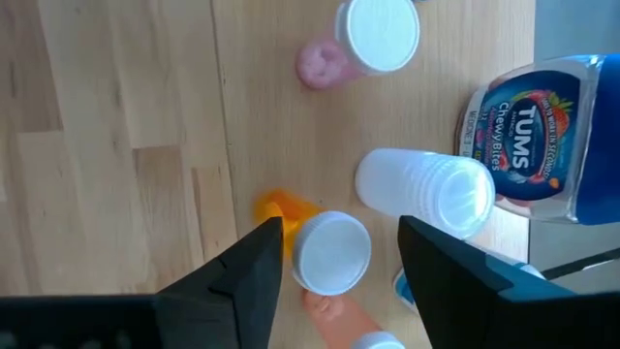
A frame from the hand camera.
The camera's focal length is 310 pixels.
With a tolerance of 50 millimeters, is the gripper pointed at the white bottle near <426, 188>? (Y/N) Y
L/R offset to the orange white-capped bottle near <332, 252> from the tips? Give it in mm. left: 5 millimeters
up or down, gripper frame, gripper line to the orange white-capped bottle near <332, 252>, how far
Give it in mm. down: 4 millimeters
